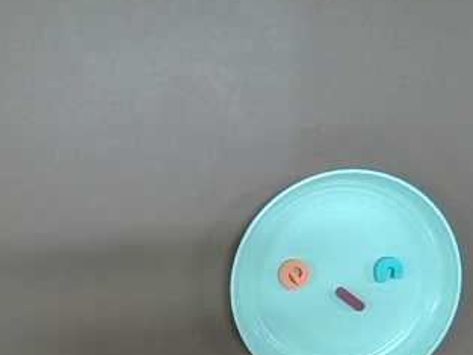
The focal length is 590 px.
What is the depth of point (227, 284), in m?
0.517
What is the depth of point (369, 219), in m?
0.502
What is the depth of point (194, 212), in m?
0.506
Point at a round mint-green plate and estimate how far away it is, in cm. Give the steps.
Pixel: (370, 311)
Edge pixels: (231, 282), (461, 282)
Size in pixels = 461 − 231 = 230 px
True size ≈ 19.5 cm
Depth = focal length × true size ÷ size in pixels = 590 × 19.5 ÷ 230 = 50.0 cm
